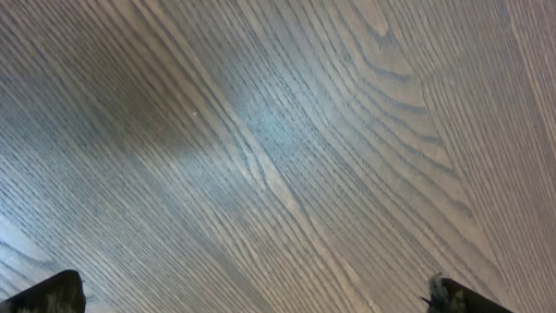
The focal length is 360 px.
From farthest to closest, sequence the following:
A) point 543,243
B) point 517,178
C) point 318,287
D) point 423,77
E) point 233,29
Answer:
point 543,243, point 517,178, point 318,287, point 423,77, point 233,29

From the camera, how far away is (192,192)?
0.811 ft

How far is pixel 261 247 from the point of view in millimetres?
274

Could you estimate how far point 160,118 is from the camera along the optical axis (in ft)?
0.75

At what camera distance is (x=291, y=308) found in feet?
0.98

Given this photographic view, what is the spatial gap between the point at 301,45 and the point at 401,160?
0.12 meters

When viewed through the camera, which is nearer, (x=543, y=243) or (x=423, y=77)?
(x=423, y=77)

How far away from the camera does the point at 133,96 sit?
0.22 m

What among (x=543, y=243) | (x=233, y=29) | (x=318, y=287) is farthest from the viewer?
(x=543, y=243)

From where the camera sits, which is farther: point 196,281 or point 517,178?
point 517,178

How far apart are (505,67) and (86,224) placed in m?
0.34

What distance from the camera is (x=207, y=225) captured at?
10.11 inches

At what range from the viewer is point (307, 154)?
26.4 centimetres

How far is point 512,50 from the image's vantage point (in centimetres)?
28.9

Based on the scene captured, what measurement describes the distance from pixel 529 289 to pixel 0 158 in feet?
1.59

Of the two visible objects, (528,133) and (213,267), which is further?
(528,133)

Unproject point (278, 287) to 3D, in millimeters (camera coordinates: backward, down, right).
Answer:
(-289, 108, 0)

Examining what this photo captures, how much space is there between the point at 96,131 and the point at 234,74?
9.6cm

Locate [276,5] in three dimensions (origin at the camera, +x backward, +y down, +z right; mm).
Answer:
(-230, -96, -1)

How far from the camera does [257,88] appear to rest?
0.24 metres

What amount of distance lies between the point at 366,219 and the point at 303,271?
67mm

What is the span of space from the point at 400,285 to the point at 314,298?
84 millimetres

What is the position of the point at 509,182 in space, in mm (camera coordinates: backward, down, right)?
(-326, 24, 208)
